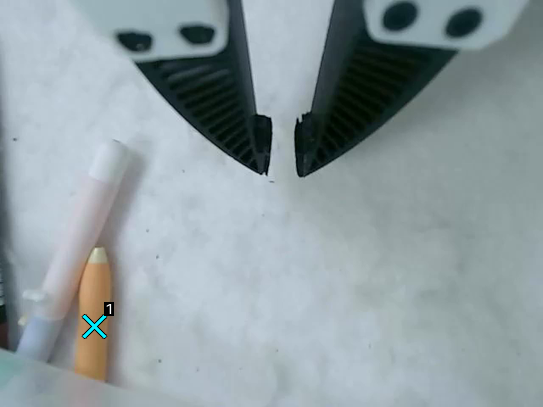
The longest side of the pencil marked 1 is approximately 62 mm.
